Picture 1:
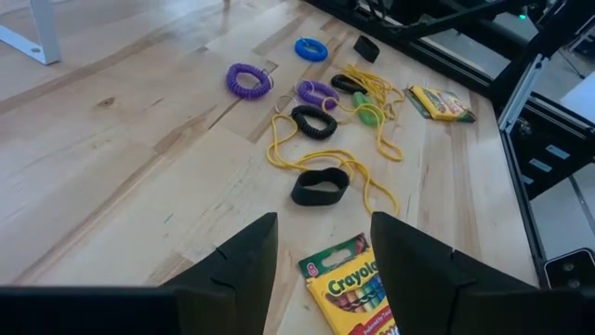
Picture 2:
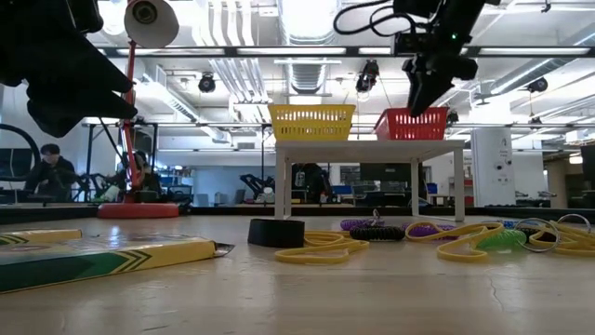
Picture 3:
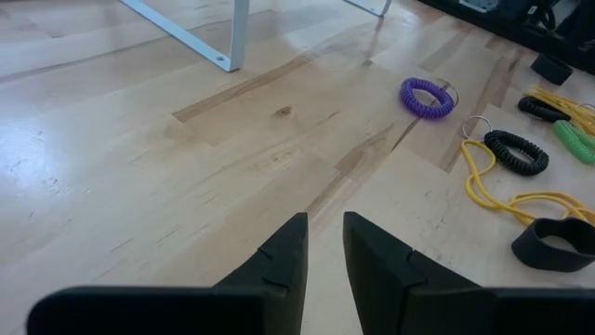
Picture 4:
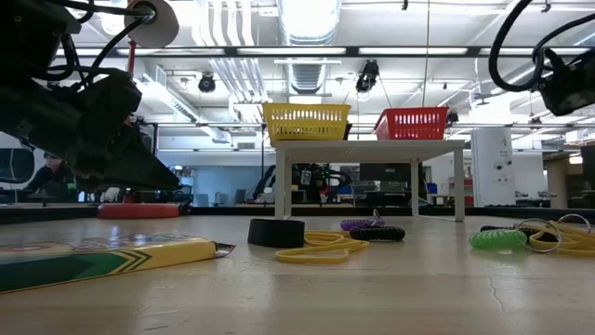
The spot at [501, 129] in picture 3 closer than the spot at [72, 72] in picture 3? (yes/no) no
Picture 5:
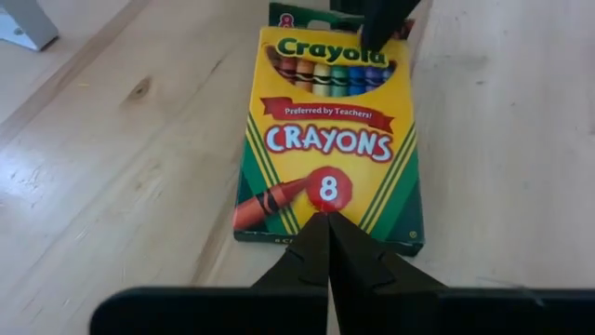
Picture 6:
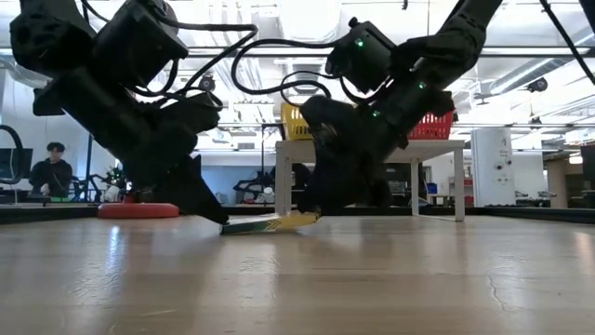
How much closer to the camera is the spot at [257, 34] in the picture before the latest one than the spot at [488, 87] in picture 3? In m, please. 0.180 m
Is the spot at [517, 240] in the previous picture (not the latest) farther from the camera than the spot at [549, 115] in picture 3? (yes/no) no
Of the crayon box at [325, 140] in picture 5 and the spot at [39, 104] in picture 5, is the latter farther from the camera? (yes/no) yes
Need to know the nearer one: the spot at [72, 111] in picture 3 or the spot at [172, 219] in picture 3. the spot at [172, 219] in picture 3
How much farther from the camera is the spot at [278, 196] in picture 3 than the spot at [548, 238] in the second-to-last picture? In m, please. 0.059 m
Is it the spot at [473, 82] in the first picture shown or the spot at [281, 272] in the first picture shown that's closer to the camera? the spot at [281, 272] in the first picture shown
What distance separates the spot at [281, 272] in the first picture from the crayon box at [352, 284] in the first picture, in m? 0.051 m
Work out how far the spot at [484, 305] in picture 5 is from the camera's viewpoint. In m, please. 0.035 m
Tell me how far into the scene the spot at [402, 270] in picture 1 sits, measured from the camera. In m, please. 0.082 m
